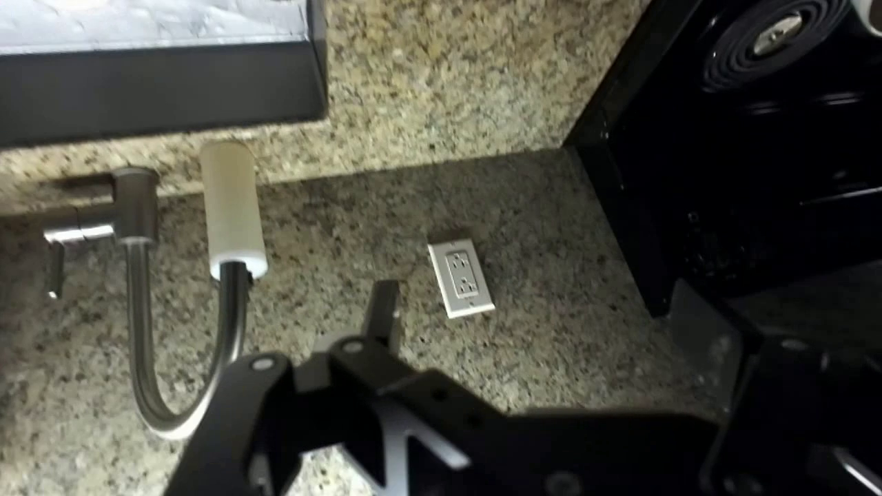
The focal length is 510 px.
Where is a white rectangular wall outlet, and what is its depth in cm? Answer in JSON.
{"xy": [457, 271], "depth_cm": 73.4}
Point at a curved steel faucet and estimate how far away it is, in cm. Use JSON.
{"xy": [124, 219], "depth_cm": 61.0}
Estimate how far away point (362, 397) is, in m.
0.102
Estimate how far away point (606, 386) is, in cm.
70.3
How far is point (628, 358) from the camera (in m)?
0.728
